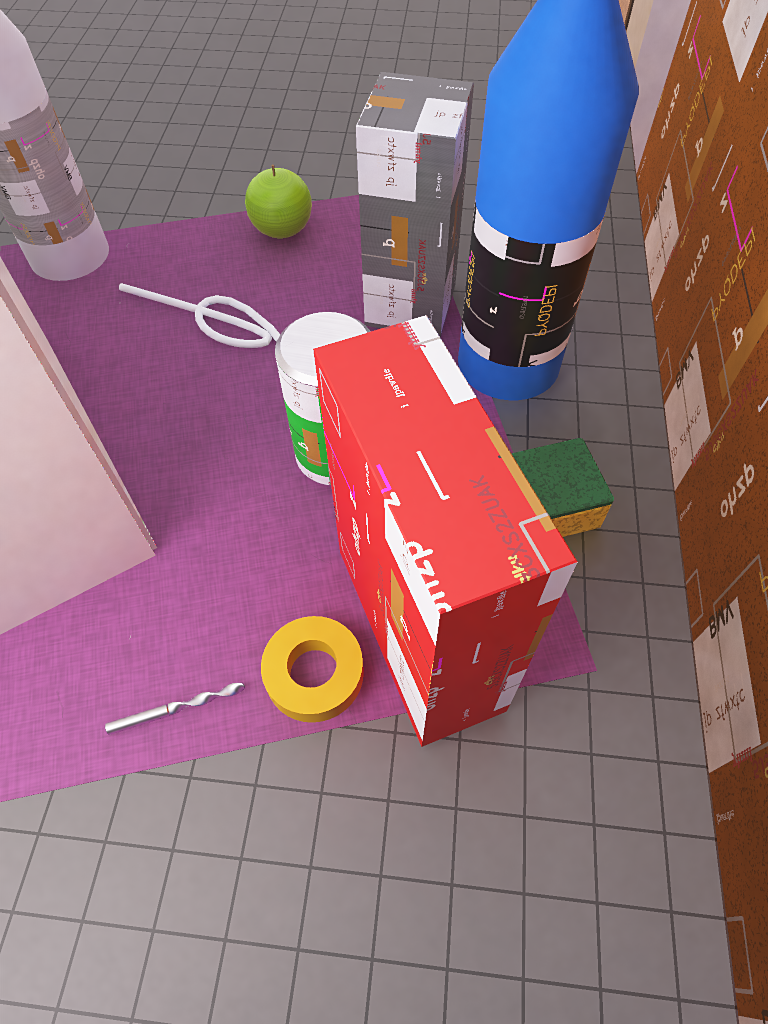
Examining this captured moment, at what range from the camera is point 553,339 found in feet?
1.788

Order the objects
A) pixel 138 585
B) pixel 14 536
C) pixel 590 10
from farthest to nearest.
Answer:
pixel 138 585 > pixel 14 536 > pixel 590 10

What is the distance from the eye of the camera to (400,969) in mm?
388

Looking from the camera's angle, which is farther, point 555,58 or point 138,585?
point 138,585

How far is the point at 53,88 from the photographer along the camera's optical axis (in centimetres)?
86.0

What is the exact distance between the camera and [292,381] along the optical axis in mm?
458

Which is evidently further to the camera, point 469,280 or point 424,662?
point 469,280

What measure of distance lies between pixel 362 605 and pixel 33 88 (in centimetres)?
47.5

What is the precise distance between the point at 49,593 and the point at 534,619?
0.340 m

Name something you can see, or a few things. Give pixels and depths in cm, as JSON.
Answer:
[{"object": "box", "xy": [436, 526], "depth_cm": 29.1}]

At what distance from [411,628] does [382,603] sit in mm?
65

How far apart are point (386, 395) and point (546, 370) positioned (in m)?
0.285

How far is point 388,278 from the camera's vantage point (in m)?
0.591

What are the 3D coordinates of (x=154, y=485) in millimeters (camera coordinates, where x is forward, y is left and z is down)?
(556, 178, -21)

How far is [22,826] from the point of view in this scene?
0.428m

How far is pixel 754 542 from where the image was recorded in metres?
0.678

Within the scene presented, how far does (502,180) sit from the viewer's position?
1.451 ft

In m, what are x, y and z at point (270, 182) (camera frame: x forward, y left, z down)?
(0.662, 0.105, -0.305)
